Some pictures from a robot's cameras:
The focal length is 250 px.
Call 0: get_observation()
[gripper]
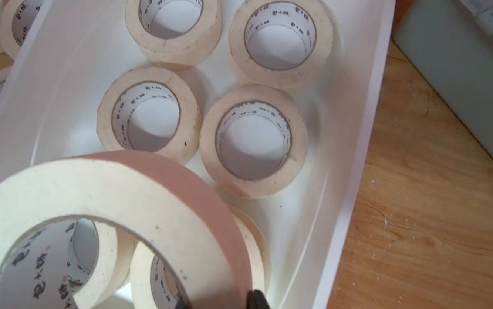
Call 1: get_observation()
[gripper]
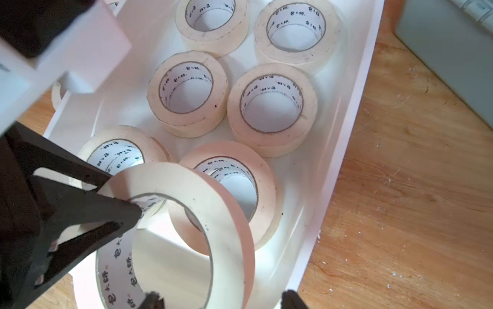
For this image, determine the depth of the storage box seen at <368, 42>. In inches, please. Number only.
11.3
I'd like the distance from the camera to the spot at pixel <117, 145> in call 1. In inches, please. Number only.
11.6
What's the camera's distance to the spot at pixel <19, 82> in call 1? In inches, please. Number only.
2.5
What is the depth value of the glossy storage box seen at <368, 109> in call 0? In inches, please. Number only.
8.6
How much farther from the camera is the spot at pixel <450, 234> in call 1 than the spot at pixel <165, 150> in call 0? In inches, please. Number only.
1.8
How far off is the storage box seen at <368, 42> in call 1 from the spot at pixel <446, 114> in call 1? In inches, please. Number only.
6.2
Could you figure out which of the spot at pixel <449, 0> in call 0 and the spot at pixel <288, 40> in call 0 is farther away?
spot at pixel <288, 40> in call 0
